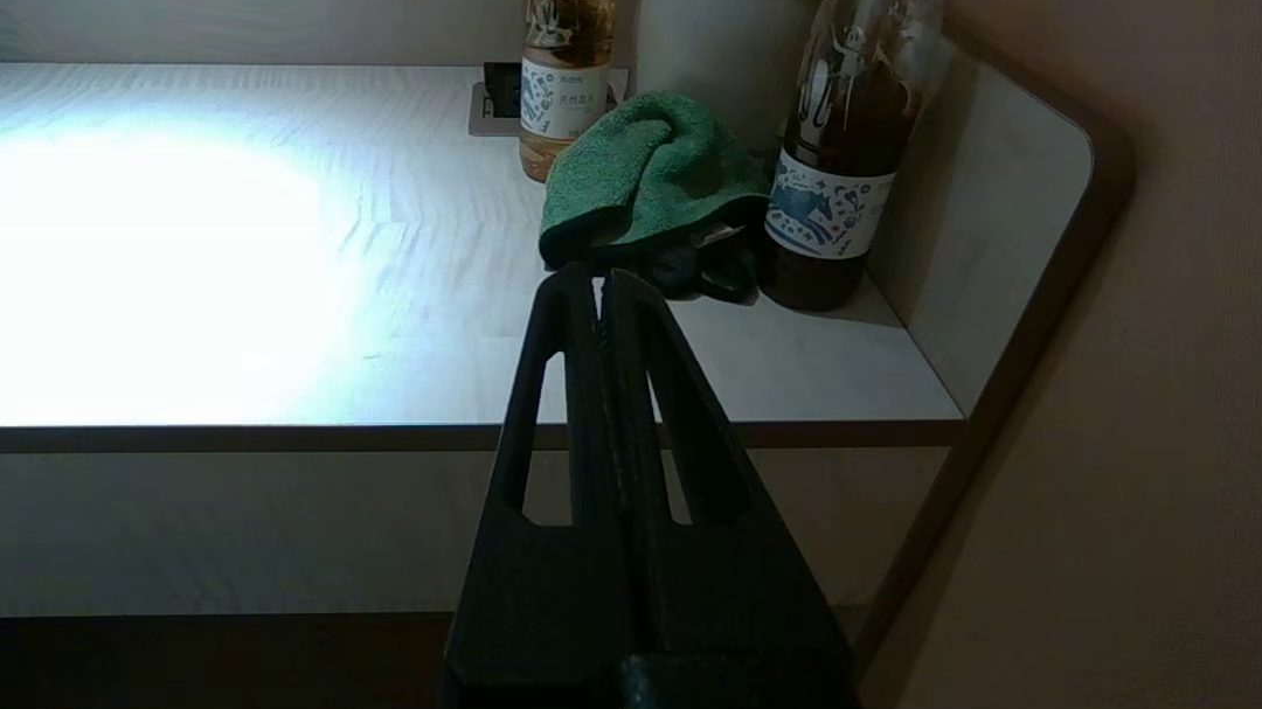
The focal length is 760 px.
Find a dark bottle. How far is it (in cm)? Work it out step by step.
Pixel: (875, 29)
Edge pixels: (798, 88), (916, 117)
Size in the image = sqrt((916 - 798)^2 + (117 - 88)^2) = 122 px
Physical size ≈ 6.1 cm
Distance = focal length * physical size / size in the image = 760 * 6.1 / 122 = 38.0 cm
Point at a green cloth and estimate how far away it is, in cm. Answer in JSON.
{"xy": [658, 179], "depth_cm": 47.7}
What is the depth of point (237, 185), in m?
0.565
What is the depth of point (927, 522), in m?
0.442
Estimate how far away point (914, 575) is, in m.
0.473
